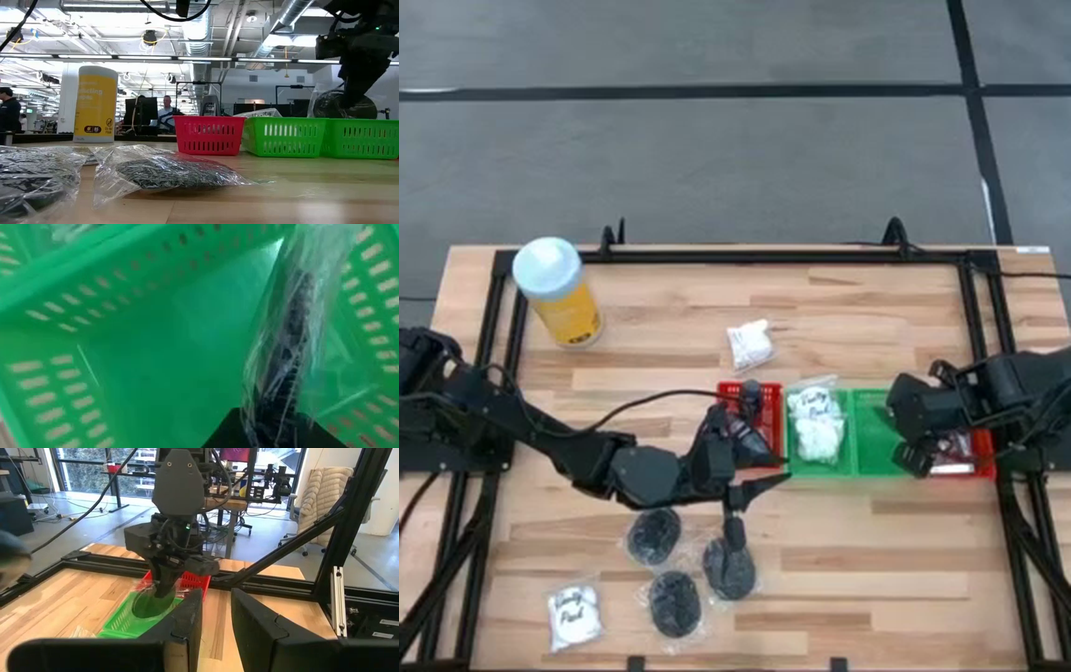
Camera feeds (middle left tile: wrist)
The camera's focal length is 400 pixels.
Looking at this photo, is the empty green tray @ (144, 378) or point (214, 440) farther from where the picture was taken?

My answer is the empty green tray @ (144, 378).

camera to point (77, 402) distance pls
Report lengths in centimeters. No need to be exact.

The camera is 18 centimeters from point (77, 402).

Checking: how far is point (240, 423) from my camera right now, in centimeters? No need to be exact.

Its depth is about 9 centimeters.

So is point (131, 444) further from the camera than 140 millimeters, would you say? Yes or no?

yes

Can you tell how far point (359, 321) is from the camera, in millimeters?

Looks like 179 millimeters.

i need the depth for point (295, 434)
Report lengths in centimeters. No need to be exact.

8 centimeters from the camera.

